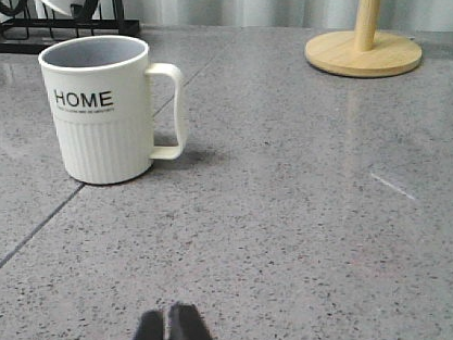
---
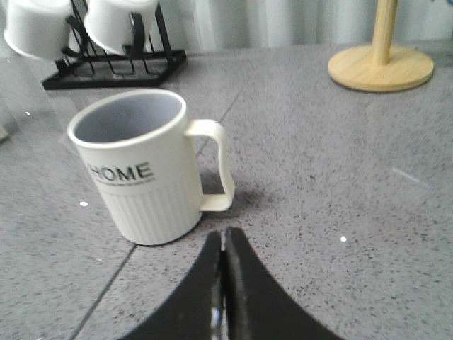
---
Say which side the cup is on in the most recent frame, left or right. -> left
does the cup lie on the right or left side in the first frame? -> left
